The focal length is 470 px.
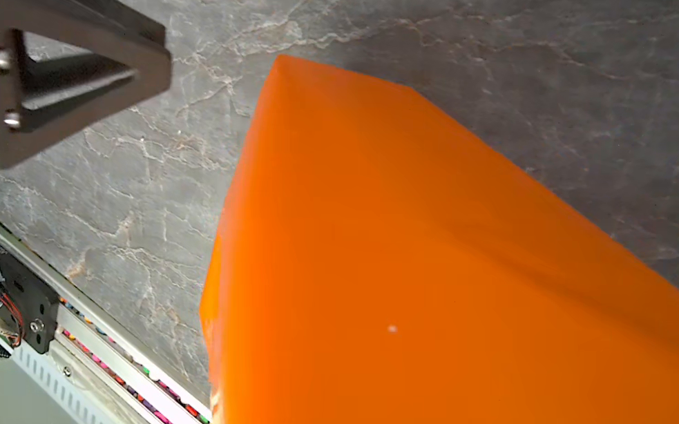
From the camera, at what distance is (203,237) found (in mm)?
302

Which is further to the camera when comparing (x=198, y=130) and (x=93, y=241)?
(x=93, y=241)

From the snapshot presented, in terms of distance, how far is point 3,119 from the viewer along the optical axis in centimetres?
15.7

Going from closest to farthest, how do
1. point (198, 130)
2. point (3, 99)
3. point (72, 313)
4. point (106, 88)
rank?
point (3, 99) → point (106, 88) → point (198, 130) → point (72, 313)

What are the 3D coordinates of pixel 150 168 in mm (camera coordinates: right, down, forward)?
(-131, -29, 307)

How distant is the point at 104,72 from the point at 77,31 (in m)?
0.025

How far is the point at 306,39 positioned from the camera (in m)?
0.255

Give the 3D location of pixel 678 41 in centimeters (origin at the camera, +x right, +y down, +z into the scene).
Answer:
(11.9, -5.6, 21.0)

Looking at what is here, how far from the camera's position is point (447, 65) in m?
0.236

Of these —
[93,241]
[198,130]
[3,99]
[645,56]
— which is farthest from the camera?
[93,241]

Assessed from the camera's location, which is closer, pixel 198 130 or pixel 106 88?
pixel 106 88

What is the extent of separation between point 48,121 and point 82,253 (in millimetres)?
216

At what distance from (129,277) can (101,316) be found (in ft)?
0.192

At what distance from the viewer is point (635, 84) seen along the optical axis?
0.708ft

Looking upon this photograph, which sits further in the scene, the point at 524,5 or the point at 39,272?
the point at 39,272

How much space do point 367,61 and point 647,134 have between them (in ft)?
0.382

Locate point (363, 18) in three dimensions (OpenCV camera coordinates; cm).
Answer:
(0.9, -8.6, 24.4)

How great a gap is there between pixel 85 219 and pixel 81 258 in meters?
0.034

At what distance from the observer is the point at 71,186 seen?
1.116 feet

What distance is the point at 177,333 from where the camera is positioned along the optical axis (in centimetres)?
32.7

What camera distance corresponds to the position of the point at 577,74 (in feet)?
0.726

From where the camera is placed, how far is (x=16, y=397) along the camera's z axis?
434mm

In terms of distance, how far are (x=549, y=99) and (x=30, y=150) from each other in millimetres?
216
